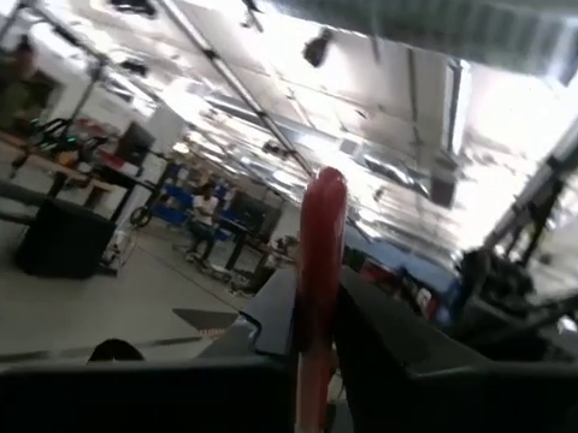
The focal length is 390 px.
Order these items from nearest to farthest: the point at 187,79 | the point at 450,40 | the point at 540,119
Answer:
the point at 450,40
the point at 540,119
the point at 187,79

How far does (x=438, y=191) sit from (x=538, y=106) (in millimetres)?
1954

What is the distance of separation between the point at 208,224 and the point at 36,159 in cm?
265.4

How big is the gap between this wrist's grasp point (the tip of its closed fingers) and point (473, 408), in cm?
6.8

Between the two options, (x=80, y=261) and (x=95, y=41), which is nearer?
(x=80, y=261)

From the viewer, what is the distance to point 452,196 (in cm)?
493.4

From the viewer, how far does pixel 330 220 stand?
82 mm

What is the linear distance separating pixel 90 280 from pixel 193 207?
2.286m

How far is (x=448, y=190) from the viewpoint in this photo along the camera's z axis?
4.948m

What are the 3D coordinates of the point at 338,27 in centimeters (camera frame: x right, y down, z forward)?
(34.7, -131.7, 270.7)

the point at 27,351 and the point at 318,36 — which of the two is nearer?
the point at 27,351

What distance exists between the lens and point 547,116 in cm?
314.4

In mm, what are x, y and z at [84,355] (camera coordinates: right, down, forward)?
(-1212, 826, 2294)

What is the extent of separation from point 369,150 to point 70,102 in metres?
3.655

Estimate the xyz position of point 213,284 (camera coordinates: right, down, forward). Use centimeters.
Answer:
(-100.3, 90.8, 519.6)

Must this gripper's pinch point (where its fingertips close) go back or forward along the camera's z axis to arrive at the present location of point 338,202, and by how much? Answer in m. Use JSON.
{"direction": "back", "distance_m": 0.027}

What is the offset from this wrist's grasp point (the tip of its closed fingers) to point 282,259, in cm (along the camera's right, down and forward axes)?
(-10.6, 59.1, 546.5)

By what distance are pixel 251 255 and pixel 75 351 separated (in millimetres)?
3443

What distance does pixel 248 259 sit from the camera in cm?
563.4

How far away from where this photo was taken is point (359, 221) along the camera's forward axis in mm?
5326

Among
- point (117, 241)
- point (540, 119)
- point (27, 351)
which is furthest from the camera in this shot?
point (117, 241)

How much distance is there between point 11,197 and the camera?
3268 mm

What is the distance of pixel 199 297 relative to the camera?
441.3 cm

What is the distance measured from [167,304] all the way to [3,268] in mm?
1397

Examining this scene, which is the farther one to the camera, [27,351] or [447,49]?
[447,49]

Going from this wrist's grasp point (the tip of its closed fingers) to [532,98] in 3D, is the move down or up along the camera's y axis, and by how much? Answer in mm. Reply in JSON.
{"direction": "up", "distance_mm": 951}

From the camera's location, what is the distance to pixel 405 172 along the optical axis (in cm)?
507.2
